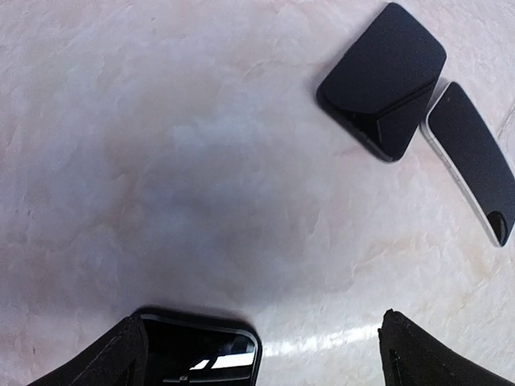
(1) Which half of a non-mirrored copy of this photo contains the phone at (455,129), right or left?
Solution: right
(2) If someone looks at this photo as it is, which side, left or right, should they search for the phone?
Solution: right
